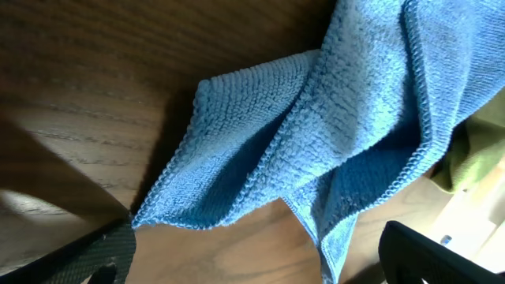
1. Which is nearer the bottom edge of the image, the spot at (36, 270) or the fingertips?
the spot at (36, 270)
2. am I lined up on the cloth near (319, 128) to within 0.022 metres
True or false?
false
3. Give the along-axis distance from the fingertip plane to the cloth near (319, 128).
22 millimetres
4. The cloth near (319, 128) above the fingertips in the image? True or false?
true
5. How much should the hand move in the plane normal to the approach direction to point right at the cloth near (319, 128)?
27 millimetres right; 33 millimetres up
